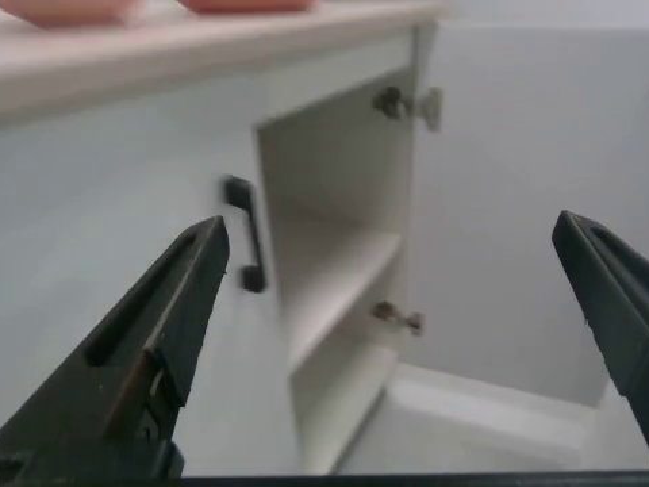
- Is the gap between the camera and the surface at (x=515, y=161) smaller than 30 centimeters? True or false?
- false
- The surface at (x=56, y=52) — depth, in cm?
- approx. 23.1 centimeters
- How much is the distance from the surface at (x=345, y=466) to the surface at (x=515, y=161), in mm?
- approx. 619 millimeters
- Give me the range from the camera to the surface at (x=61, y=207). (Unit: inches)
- approx. 9.8 inches
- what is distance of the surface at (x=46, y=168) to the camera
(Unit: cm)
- approx. 23.8 centimeters
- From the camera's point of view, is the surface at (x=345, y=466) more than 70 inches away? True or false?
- false
